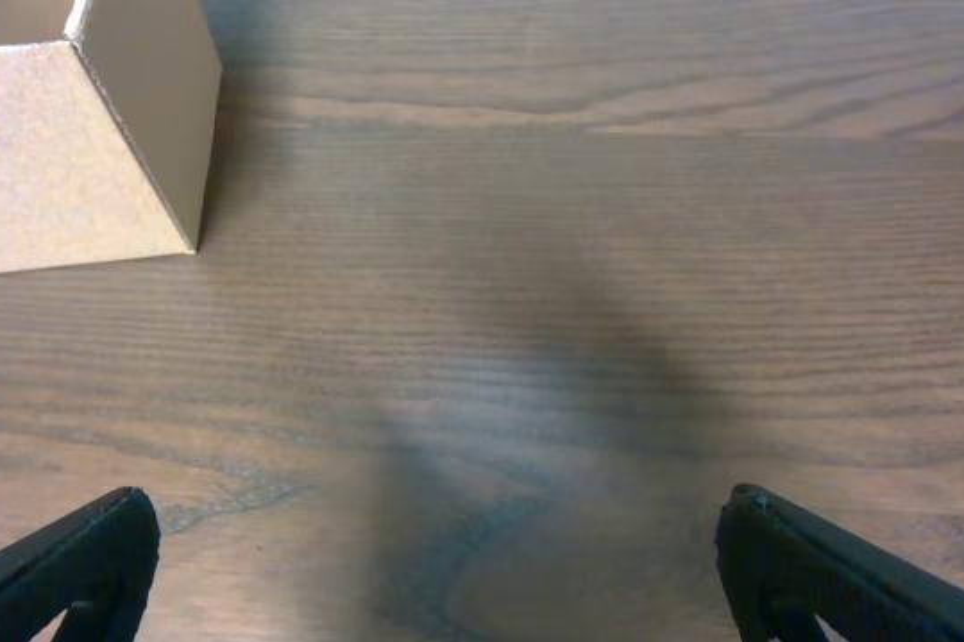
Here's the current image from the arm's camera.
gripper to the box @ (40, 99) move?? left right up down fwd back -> To land the fingertips on the box, translate the gripper 0.12 metres left, 0.06 metres up and 0.12 metres forward.
